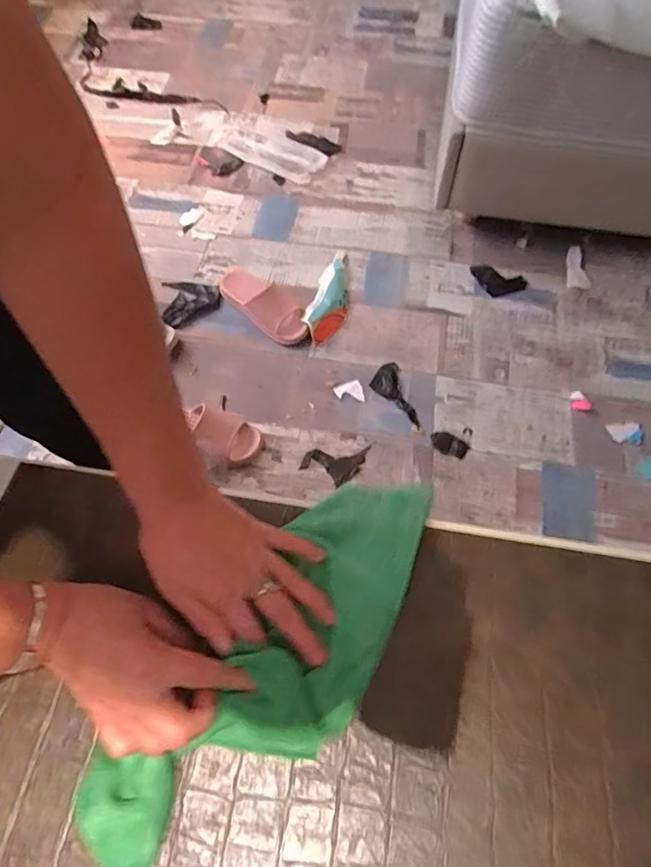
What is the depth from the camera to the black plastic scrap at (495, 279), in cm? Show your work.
Edges: (469, 269), (527, 287)
True size across the line of sight ≈ 14.2 cm
Size in the image = √((527 - 469)² + (287 - 269)²) = 61 px
Focal length ≈ 520 px
Depth = focal length · true size / size in the image = 520 · 14.2 / 61 = 121.0 cm
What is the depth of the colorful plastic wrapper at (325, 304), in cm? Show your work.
Edges: (347, 262), (311, 342)
True size across the line of sight ≈ 20.1 cm
Size in the image = √((347 - 311)² + (342 - 262)²) = 88 px
Depth = focal length · true size / size in the image = 520 · 20.1 / 88 = 118.8 cm
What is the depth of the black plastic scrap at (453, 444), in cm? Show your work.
Edges: (430, 436), (467, 453)
True size across the line of sight ≈ 8.1 cm
Size in the image = √((467 - 430)² + (453 - 436)²) = 41 px
Depth = focal length · true size / size in the image = 520 · 8.1 / 41 = 102.7 cm
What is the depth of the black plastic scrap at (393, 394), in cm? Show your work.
Edges: (370, 381), (421, 428)
True size across the line of sight ≈ 14.5 cm
Size in the image = √((421 - 370)² + (428 - 381)²) = 69 px
Depth = focal length · true size / size in the image = 520 · 14.5 / 69 = 109.3 cm
